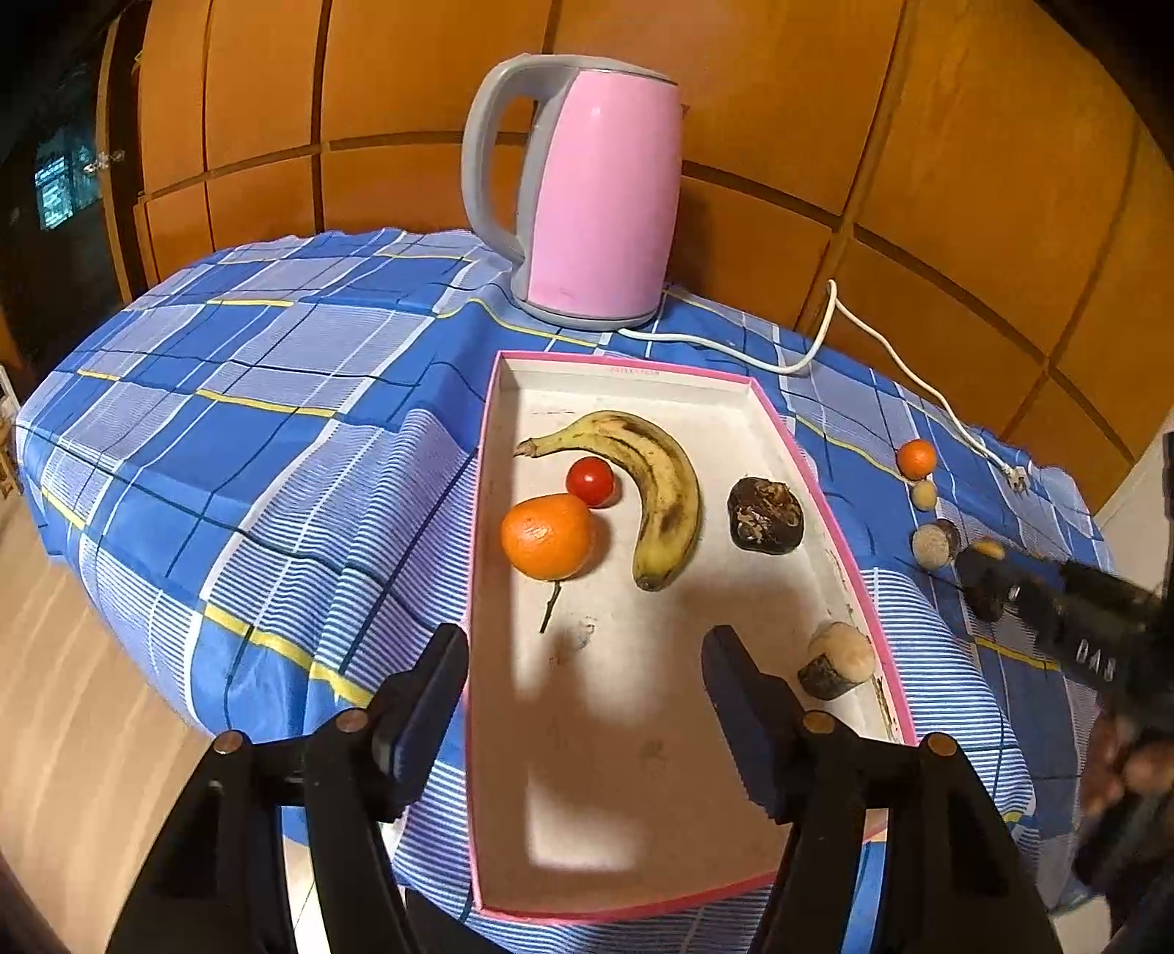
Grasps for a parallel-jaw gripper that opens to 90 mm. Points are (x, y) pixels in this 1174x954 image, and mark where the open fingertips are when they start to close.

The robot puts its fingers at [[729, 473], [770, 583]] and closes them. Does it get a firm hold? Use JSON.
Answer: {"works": true}

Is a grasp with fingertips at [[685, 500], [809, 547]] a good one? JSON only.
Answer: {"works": false, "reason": "blocked"}

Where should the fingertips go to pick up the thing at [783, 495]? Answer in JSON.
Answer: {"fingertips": [[734, 478], [798, 575]]}

